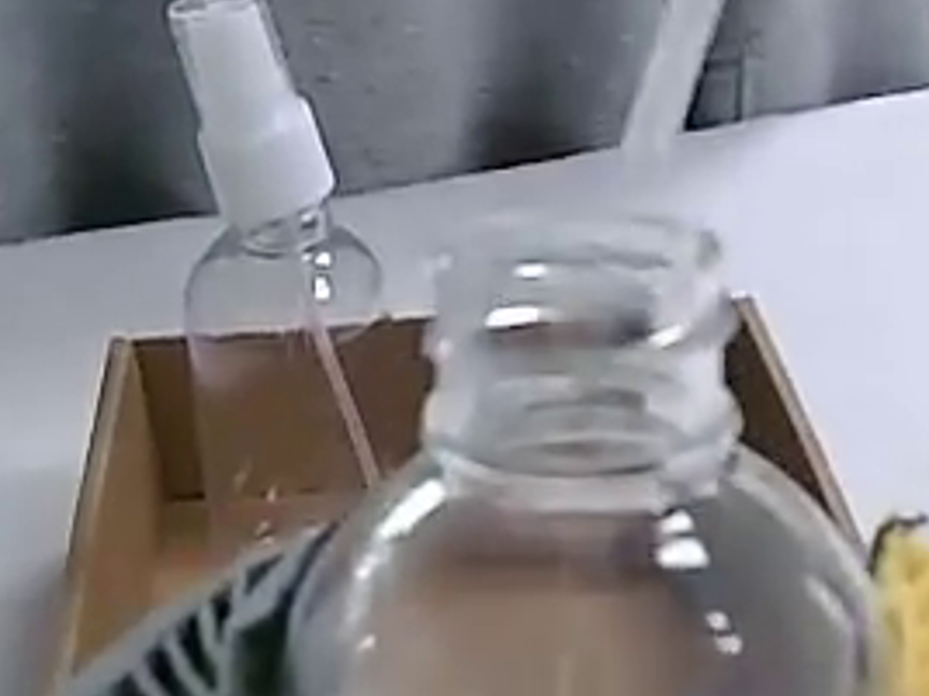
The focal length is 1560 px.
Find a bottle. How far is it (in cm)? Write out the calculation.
Pixel: (282, 299)
Opposite edges: (196, 267), (376, 259)
Span in the image = sqrt((376 - 196)^2 + (267 - 259)^2) = 180 px
Actual span ≈ 3.8 cm
Depth = focal length * actual span / span in the image = 1560 * 3.8 / 180 = 32.9 cm
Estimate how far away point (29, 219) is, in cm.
49.5
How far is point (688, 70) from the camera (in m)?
0.53
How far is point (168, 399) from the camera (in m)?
0.39
